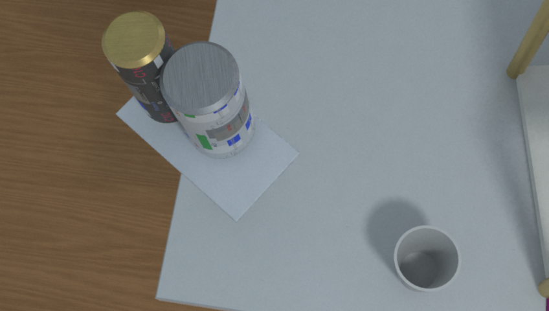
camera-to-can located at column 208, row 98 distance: 55.2 cm
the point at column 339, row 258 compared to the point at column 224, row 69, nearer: The point at column 224, row 69
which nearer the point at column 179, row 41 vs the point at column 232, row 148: The point at column 232, row 148
